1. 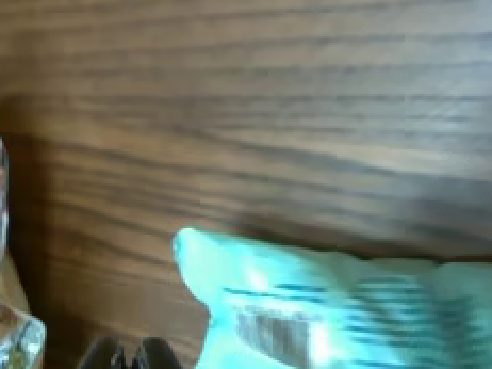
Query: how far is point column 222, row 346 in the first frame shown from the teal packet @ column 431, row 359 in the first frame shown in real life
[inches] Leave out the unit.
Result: 2.1
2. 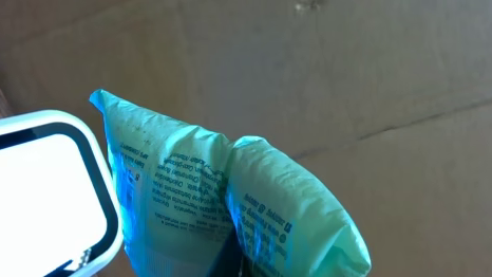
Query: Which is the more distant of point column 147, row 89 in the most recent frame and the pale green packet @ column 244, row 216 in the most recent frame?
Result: point column 147, row 89 in the most recent frame
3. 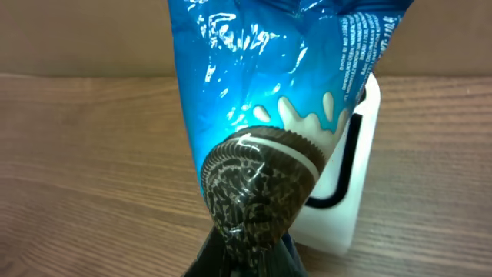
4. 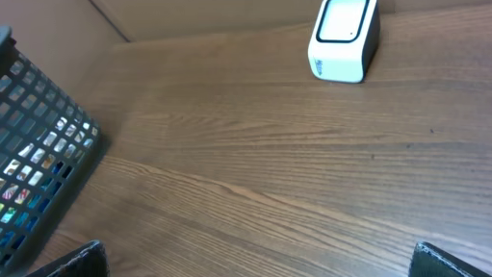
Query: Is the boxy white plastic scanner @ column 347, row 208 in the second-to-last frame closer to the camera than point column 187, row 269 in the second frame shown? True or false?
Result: false
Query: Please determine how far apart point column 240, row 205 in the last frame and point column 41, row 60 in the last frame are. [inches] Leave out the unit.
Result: 33.3
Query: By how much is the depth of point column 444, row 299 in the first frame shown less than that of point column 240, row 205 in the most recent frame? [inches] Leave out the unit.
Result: 11.6
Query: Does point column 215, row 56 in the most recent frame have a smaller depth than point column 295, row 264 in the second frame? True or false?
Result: false
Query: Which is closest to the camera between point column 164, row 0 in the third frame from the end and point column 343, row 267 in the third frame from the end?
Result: point column 343, row 267 in the third frame from the end
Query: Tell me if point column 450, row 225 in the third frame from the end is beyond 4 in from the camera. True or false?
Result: true
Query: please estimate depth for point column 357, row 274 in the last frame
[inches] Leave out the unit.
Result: 13.3
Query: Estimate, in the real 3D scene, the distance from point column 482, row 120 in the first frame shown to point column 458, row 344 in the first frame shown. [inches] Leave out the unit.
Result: 2.4
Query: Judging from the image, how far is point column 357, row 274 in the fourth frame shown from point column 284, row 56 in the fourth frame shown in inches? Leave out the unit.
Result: 16.4
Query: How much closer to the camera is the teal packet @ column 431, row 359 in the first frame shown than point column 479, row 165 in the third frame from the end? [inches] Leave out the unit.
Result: 2.5
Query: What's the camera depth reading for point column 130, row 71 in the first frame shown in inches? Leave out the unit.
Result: 9.0
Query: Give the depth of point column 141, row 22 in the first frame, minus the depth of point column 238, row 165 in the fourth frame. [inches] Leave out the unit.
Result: -11.1
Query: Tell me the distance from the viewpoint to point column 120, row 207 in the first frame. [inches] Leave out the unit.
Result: 9.3
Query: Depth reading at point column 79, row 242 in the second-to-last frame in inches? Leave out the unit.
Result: 10.6
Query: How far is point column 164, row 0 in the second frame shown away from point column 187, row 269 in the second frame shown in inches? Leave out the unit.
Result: 7.3
